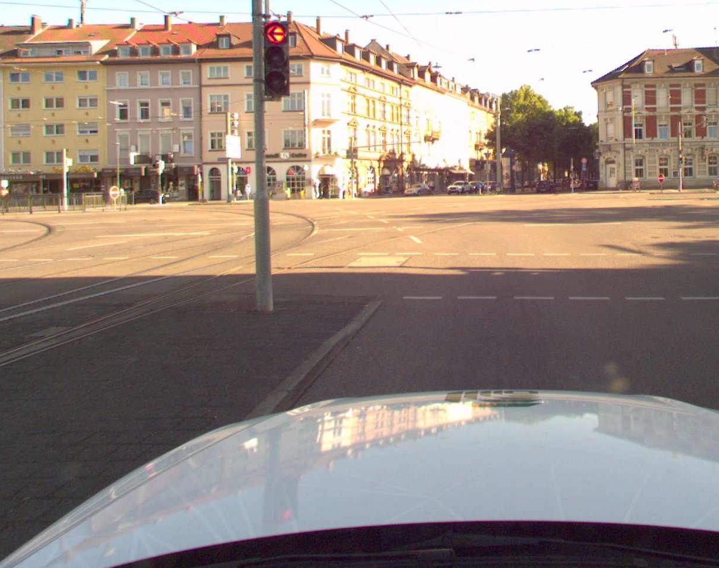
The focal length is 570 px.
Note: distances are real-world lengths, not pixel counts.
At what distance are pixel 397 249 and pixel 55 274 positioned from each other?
5602 millimetres

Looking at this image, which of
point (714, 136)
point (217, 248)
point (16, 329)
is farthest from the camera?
point (714, 136)

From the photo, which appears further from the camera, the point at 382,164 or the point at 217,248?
the point at 382,164

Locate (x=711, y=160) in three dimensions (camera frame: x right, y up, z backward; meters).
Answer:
(34.93, 11.45, -50.06)

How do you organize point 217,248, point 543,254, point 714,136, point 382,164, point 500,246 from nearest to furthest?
point 543,254
point 500,246
point 217,248
point 714,136
point 382,164

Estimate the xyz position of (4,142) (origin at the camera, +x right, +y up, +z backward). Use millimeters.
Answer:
(-35262, 14947, -66154)

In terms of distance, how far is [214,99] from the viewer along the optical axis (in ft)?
199

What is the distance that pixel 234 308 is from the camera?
7.04 m

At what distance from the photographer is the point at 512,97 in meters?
64.9

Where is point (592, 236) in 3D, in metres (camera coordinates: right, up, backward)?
(5.51, 1.02, -12.78)

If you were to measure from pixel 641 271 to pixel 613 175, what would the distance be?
168 ft

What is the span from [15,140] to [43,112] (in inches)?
160

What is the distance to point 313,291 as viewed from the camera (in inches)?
309

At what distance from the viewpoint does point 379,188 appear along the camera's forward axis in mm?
68061

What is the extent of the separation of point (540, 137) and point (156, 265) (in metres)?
60.4

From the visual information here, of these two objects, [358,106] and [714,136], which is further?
[358,106]

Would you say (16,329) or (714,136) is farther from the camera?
(714,136)

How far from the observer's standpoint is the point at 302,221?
20.7m

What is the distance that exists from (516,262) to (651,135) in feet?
166

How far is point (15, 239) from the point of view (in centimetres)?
1814

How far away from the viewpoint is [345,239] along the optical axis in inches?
542

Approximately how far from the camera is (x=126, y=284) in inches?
361

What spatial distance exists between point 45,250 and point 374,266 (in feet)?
28.5
